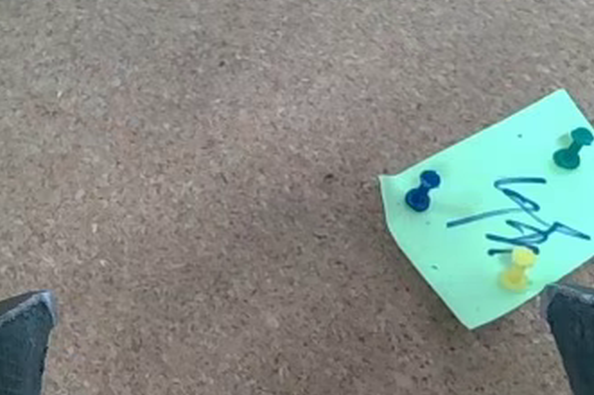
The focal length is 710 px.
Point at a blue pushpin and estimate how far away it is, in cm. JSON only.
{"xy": [419, 196], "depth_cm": 21.2}
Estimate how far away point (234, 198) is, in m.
0.218
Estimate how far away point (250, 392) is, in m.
0.189
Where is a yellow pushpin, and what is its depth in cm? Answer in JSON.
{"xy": [514, 279], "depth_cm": 19.9}
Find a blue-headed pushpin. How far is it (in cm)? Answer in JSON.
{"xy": [566, 157], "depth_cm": 21.6}
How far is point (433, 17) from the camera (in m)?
0.248
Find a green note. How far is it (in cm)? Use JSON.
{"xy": [501, 198], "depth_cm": 21.2}
